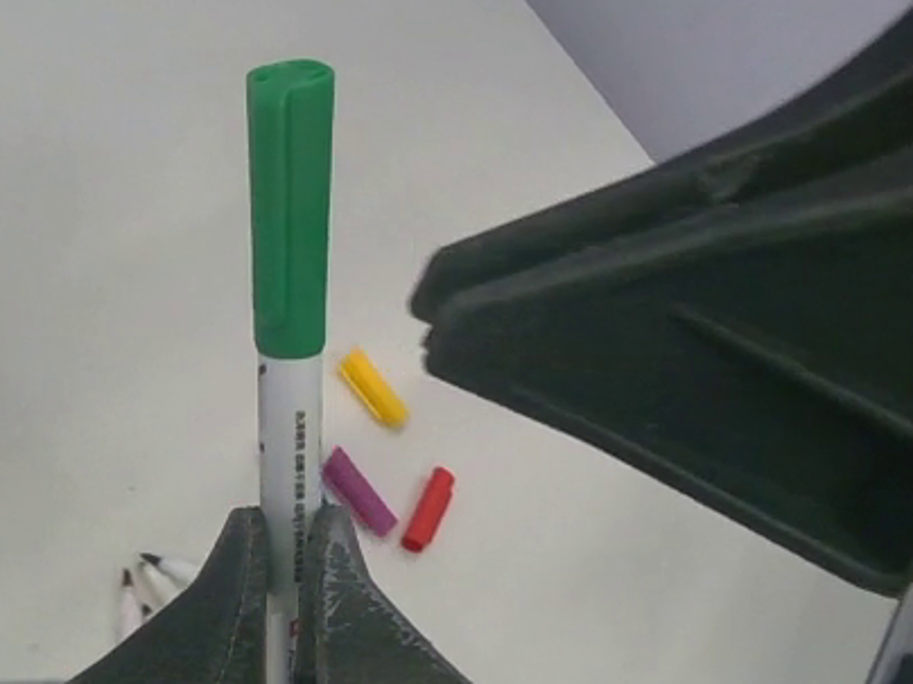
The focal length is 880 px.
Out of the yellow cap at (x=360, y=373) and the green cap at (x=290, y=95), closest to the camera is the green cap.
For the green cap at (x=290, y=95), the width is 1.1cm.
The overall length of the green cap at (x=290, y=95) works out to 4.1cm.
